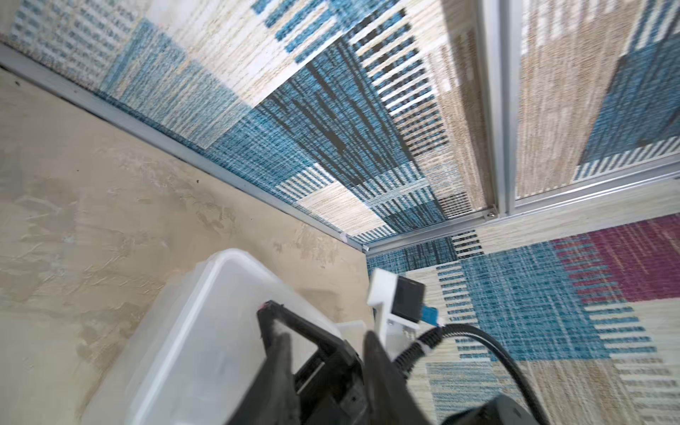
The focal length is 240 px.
Quick one: depth of the spot at <259, 66> (cm)? Digits only.
Answer: 27.1
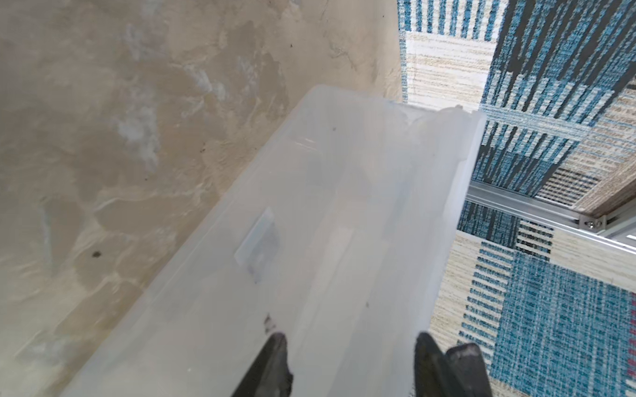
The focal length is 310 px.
Quick one: depth of the spot at <239, 84> (cm)? Digits only.
Answer: 14.5
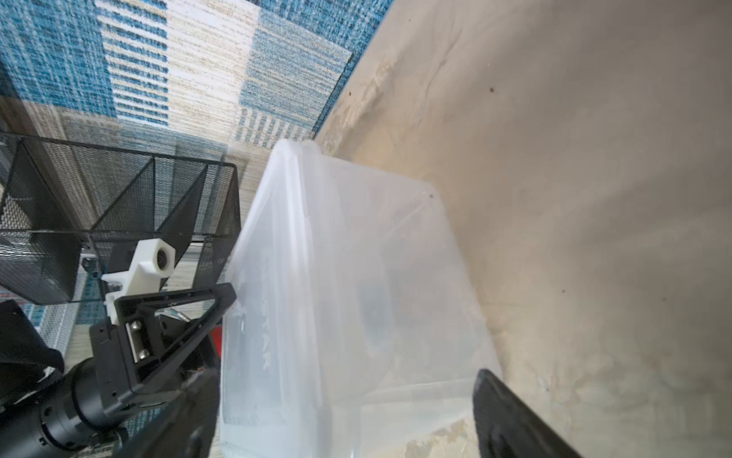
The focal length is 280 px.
Quick one: depth of the spot at <164, 317> (cm)? Digits only.
Answer: 21.7
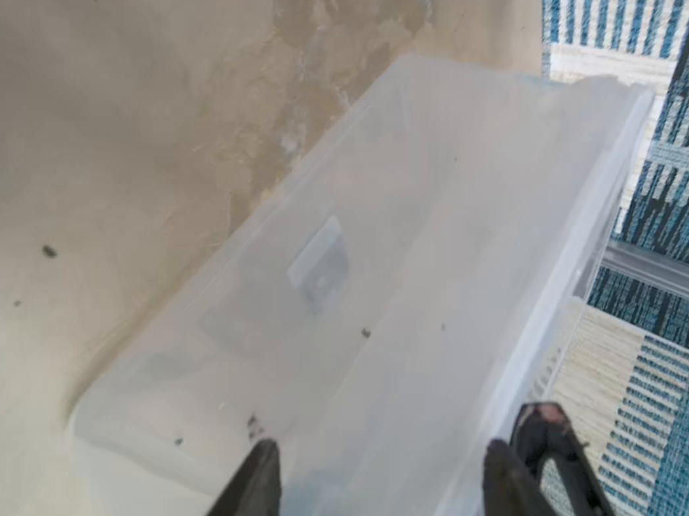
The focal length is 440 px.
Quick one: depth of the spot at <224, 171> (cm)? Digits only.
Answer: 14.9
